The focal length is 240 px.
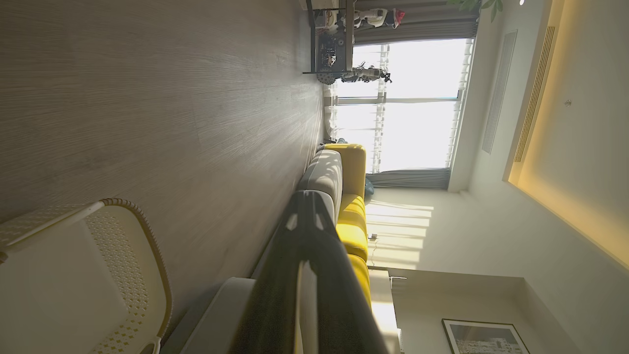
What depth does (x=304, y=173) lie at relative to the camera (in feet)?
7.55

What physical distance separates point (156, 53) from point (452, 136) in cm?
408.3

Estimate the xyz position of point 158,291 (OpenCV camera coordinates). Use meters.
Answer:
(-0.287, 0.230, 0.435)

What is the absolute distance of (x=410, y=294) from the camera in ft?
7.63

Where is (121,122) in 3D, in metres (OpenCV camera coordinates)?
(-0.395, -0.095, 0.483)

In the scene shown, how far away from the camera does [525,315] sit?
2155 mm

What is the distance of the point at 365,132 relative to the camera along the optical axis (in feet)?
12.42

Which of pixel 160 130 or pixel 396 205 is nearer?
pixel 160 130

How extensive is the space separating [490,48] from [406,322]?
3.60m

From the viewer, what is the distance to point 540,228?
2.40 m

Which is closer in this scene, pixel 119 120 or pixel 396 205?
pixel 119 120

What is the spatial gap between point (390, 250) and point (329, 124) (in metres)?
2.06

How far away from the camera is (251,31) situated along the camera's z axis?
3.578 feet

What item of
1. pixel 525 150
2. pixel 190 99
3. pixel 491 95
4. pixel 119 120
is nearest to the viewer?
pixel 119 120

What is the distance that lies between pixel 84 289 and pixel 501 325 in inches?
116.79

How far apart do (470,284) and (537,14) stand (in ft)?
9.91

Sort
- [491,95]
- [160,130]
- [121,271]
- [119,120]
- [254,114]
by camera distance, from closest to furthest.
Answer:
[121,271]
[119,120]
[160,130]
[254,114]
[491,95]

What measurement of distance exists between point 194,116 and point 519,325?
3.07m

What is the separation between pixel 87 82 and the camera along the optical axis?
415 mm

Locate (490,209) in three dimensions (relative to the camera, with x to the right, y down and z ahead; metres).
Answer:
(2.493, 0.583, 3.287)

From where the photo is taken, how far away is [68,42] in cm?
37.9

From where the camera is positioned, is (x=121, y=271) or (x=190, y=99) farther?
(x=190, y=99)

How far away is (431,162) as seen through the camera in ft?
12.65
